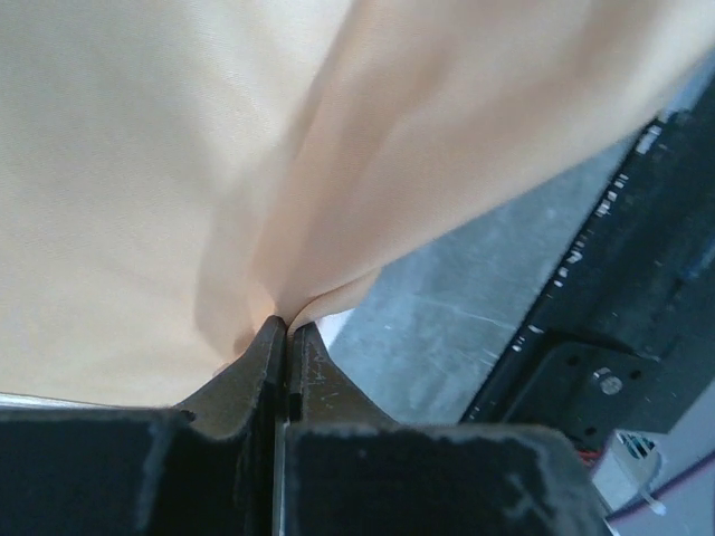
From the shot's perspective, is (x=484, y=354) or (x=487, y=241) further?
(x=484, y=354)

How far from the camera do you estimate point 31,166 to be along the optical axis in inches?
6.18

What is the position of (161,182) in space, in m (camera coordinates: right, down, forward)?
(-0.071, -0.031, 0.170)

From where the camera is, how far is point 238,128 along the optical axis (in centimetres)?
16.7

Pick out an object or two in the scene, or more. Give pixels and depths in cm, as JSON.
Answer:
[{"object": "napkin", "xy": [66, 166], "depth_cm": 16.0}, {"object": "grey table", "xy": [434, 324], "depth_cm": 22.7}]

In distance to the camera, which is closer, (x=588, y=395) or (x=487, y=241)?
(x=487, y=241)

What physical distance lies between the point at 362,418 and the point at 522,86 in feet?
0.488

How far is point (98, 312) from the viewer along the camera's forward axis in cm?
18.8

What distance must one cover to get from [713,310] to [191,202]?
25.2 cm

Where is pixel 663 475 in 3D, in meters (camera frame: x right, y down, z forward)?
(0.189, 0.129, 0.315)

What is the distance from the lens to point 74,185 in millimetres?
163

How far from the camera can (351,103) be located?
171 millimetres

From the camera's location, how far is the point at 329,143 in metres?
0.175

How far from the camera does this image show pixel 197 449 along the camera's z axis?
39mm

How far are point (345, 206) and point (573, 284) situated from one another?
11.8cm

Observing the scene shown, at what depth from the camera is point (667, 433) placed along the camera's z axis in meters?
0.295

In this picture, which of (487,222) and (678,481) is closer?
(487,222)

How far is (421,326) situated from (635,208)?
0.341 ft
